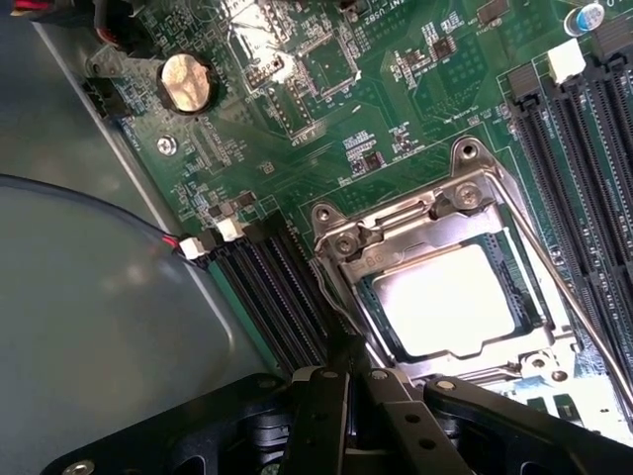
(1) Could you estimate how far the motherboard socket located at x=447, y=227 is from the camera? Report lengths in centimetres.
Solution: The motherboard socket located at x=447, y=227 sits about 13.3 cm away.
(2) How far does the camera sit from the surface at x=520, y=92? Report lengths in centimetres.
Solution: Somewhere near 10.2 cm.
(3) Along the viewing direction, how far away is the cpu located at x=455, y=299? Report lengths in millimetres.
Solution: I'd estimate 142 mm.
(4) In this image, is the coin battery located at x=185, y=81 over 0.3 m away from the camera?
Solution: Nope
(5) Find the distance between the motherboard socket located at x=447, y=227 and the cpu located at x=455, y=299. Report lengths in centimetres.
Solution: It's about 2.8 cm.
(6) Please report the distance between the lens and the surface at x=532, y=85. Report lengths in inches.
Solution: Somewhere near 3.9 in.
